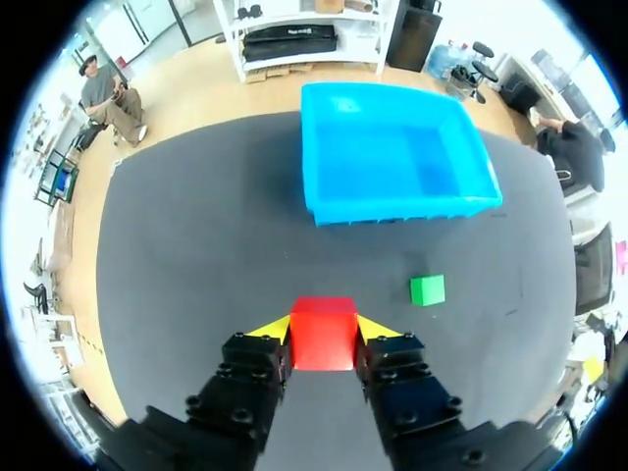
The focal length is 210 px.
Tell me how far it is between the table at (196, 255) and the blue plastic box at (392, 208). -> 23.2 centimetres
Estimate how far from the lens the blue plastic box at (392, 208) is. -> 18.0 centimetres
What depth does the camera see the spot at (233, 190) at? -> 24.6 centimetres
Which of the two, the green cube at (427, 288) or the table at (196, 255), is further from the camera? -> the table
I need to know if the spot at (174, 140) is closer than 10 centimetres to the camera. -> nope
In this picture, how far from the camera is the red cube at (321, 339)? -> 9.1 centimetres
